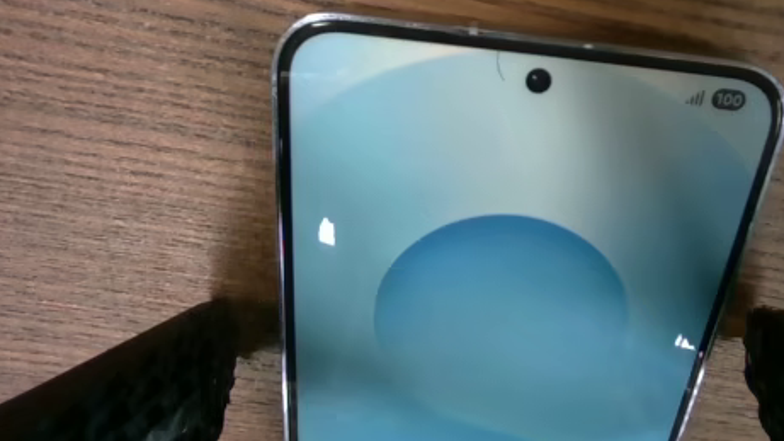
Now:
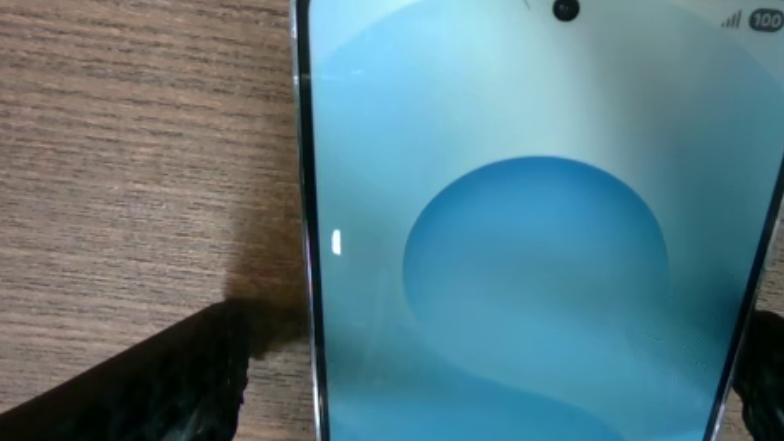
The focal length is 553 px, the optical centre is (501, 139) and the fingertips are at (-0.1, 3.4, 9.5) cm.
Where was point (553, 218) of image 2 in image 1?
[523, 269]
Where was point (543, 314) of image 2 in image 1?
[508, 354]
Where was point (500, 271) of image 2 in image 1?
[469, 315]
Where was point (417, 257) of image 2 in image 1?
[390, 299]
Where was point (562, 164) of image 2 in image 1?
[532, 223]
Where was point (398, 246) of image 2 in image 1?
[372, 290]
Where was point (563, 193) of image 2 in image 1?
[533, 247]
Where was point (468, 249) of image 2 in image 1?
[438, 294]
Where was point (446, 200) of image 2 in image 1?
[422, 248]
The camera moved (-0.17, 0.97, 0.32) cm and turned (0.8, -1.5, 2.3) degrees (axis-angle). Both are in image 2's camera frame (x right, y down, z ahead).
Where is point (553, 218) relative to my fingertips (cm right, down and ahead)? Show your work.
Match in image 1: (523, 269)
Lens distortion: small
Without the rotation = (523, 269) rotated by (-0.8, 1.5, -2.3) degrees = (543, 276)
Parallax in y = 276 - 218 = 58 px
Pixels from centre = 276 - 139 = 137 px
Depth = (focal length * move down - pixels from centre * move ahead) / parallax = (553 * 0.97 - 137 * 0.32) / 58 = (536.41 - 43.84) / 58 = 492.57 / 58 = 8.5 cm
Right of the camera = (x - centre x) * depth / focal length = (553 - 501) * 8.5 / 553 = 0.8 cm
Down from the camera = (y - centre y) * depth / focal length = (218 - 139) * 8.5 / 553 = 1.2 cm
Offset = (right, down, depth) - fingertips = (0.8, 1.2, 8.5) - (-0.1, 3.4, 9.5) = (0.9, -2.2, -1.0) cm
Between the fingers? no
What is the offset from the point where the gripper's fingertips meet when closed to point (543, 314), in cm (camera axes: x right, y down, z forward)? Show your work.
Match in image 1: (508, 354)
Lens distortion: small
Without the rotation = (508, 354) rotated by (-0.8, 1.5, -2.3) degrees = (531, 362)
Parallax in y = 362 - 314 = 48 px
Pixels from centre = 362 - 139 = 223 px
Depth = (focal length * move down - pixels from centre * move ahead) / parallax = (553 * 0.97 - 223 * 0.32) / 48 = (536.41 - 71.36) / 48 = 465.05 / 48 = 9.7 cm
Right of the camera = (x - centre x) * depth / focal length = (543 - 501) * 9.7 / 553 = 0.7 cm
Down from the camera = (y - centre y) * depth / focal length = (314 - 139) * 9.7 / 553 = 3.1 cm
Offset = (right, down, depth) - fingertips = (0.7, 3.1, 9.7) - (-0.1, 3.4, 9.5) = (0.8, -0.3, 0.2) cm
Between the fingers? yes
